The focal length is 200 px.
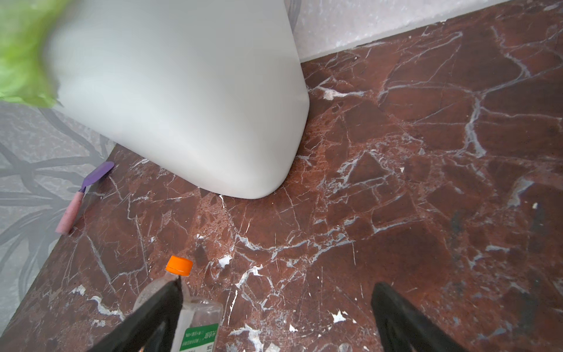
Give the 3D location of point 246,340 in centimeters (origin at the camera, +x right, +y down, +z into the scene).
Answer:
(-3.0, 17.1, 22.2)

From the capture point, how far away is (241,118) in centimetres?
18.5

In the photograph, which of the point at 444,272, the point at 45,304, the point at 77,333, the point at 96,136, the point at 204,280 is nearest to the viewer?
the point at 444,272

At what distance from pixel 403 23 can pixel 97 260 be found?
71.8 cm

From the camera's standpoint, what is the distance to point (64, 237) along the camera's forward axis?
20.09 inches

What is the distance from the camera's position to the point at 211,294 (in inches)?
10.45

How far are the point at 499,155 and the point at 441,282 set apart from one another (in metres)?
0.134

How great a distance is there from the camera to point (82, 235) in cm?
47.4

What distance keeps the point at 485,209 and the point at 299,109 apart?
0.220 metres

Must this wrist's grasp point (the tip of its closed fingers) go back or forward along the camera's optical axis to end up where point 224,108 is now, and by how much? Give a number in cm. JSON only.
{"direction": "forward", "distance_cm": 7.3}

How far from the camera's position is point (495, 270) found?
0.544 feet

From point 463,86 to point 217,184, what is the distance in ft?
1.075

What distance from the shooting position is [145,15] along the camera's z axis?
0.104 metres

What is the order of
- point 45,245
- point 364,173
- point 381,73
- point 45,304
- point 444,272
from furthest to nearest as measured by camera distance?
1. point 45,245
2. point 45,304
3. point 381,73
4. point 364,173
5. point 444,272

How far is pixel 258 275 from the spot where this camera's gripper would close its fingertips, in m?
0.169

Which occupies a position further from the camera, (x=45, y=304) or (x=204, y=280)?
(x=45, y=304)

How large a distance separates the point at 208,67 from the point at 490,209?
27.1cm

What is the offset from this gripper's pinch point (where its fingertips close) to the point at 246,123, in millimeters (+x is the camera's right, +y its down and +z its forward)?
(-25, -99, 98)

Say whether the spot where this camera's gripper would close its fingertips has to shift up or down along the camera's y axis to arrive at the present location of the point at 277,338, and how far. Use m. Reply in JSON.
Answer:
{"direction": "down", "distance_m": 0.109}

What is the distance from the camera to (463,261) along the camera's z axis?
0.578 ft

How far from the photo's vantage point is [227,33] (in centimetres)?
14.9

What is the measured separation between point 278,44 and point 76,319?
0.537 meters

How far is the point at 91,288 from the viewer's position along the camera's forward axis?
0.375 m

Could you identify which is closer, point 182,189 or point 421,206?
point 421,206

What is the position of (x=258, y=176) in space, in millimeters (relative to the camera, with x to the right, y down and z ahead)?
(-19, -1, 242)

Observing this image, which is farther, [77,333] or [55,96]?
[77,333]

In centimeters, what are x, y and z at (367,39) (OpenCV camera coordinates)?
(17.0, -23.3, 35.9)
